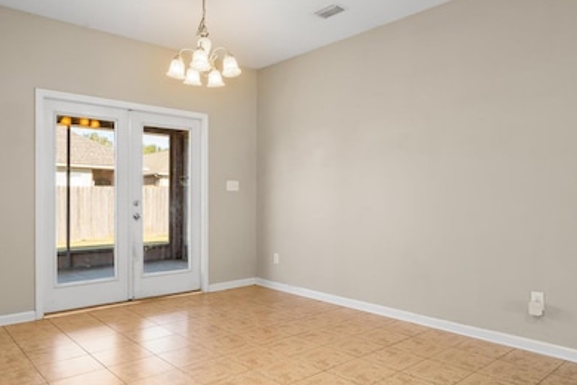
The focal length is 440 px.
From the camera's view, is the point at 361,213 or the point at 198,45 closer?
the point at 198,45

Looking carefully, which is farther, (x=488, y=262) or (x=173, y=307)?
(x=173, y=307)

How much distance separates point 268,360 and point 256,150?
3.36 metres

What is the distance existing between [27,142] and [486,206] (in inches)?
165

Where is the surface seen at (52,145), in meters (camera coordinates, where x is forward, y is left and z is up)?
(4.50, 2.31, 0.45)

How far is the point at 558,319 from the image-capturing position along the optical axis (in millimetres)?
3103

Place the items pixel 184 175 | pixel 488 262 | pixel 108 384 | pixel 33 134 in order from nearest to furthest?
pixel 108 384 → pixel 488 262 → pixel 33 134 → pixel 184 175

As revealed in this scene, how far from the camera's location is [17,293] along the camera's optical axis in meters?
4.24

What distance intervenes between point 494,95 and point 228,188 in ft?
11.2

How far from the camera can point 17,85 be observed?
4.27 metres

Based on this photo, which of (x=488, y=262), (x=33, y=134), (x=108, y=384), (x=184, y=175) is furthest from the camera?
(x=184, y=175)

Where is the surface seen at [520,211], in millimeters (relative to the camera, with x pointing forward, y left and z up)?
(3335, -1799, -144)

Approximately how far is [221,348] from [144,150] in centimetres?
262

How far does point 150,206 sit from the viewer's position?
17.0ft

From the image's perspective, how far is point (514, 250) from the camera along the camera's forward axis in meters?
3.36

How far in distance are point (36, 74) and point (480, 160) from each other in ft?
13.6

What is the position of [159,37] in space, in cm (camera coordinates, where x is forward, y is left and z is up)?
(493, 139, 167)

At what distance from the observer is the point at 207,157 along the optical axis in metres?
5.56

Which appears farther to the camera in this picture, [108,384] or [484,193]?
[484,193]

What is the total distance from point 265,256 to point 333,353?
263 centimetres

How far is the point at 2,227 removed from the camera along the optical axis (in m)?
4.18

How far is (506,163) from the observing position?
342 centimetres

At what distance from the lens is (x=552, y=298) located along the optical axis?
3138 mm
